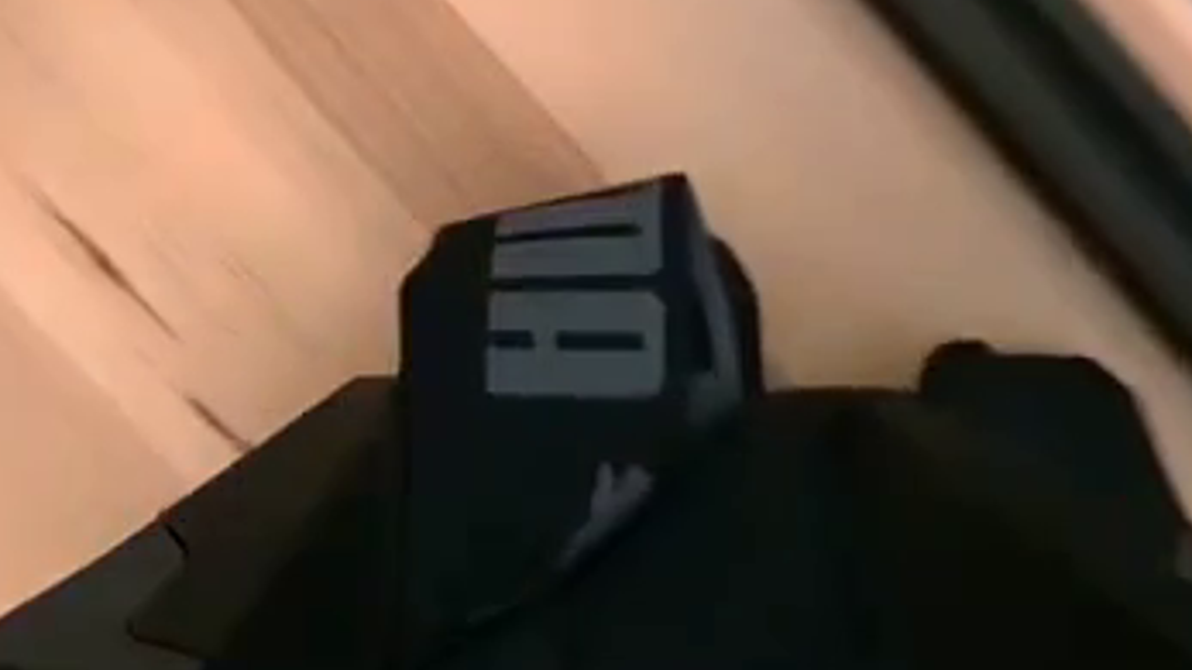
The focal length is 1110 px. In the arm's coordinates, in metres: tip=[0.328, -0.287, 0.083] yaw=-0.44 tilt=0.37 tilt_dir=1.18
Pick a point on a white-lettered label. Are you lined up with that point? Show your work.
White-lettered label: pixel (575, 345)
Going straight down, the gripper lands at: (613, 384)
Offset right in the image ≈ -0.006 m
Offset up in the image ≈ 0.005 m
Image right, in the arm's axes = (cos(yaw), sin(yaw)) = (cos(-0.44), sin(-0.44)) = (0.905, -0.426)
Image up, in the arm's axes = (-sin(yaw), cos(yaw)) = (0.426, 0.905)
Move = offset right × image right + offset up × image up = -0.006 × (0.905, -0.426) + 0.005 × (0.426, 0.905) = (-0.003, 0.007) m
Goal = tip + move = (0.328, -0.287) + (-0.003, 0.007) = (0.325, -0.280) m
Distance to move = √((-0.003)² + 0.007²) = 0.008 m
Lined up (within 0.02 m)? 0.008 < 0.02, so yes
